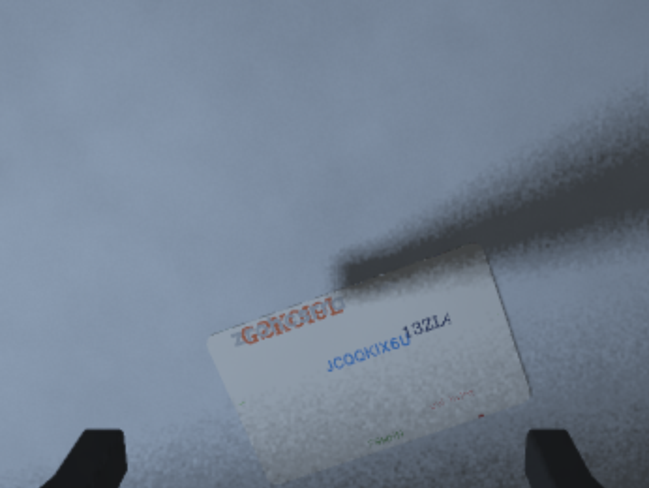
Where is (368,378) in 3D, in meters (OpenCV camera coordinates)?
(0.013, 0.040, 0.213)

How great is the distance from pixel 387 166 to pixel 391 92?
0.79 inches

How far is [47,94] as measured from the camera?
0.633ft

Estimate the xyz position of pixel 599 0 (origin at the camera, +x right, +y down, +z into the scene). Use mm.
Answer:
(72, -64, 184)

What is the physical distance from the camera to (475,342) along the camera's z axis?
20.9 cm

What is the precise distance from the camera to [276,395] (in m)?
0.215

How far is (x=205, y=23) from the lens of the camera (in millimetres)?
187

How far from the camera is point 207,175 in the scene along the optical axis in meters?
0.198

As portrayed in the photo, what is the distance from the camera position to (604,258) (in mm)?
203

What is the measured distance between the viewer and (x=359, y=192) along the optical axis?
0.652 ft

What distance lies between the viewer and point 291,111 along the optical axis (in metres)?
0.193

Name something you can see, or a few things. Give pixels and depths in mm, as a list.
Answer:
- card (372, 365): 212 mm
